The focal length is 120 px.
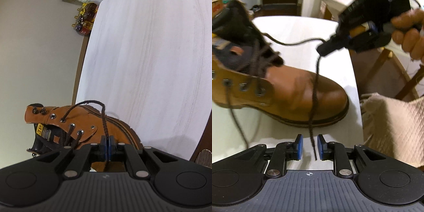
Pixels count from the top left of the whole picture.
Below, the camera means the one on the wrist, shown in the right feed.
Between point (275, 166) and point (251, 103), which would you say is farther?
point (251, 103)

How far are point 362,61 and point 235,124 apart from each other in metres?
1.633

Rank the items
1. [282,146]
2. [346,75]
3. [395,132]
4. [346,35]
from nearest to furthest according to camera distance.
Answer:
[282,146]
[346,35]
[346,75]
[395,132]

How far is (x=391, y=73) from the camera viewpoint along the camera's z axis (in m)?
1.532

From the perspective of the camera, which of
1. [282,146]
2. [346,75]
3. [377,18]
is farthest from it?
[346,75]

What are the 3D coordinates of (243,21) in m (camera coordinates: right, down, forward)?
(-0.097, -0.114, 0.113)

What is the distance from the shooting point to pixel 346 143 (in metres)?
0.210

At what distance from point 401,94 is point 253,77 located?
1529 mm

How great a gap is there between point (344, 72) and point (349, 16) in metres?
0.182

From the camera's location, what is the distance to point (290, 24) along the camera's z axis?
1.287 ft

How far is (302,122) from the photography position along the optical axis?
19.1 centimetres

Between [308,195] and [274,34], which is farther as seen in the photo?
[274,34]

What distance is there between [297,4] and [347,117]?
3.394m

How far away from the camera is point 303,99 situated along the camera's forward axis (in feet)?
0.572

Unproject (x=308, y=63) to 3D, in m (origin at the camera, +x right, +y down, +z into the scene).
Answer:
(-0.022, -0.110, 0.303)

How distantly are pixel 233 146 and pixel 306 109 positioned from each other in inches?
5.91

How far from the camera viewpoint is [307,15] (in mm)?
1601

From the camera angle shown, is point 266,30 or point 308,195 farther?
point 266,30

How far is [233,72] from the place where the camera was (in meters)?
0.102

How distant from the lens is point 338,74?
29.8cm

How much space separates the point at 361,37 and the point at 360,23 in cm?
3.3

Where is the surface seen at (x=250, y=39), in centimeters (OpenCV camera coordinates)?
(-8.8, -9.0, 12.8)

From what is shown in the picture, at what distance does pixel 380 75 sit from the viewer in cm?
143.7
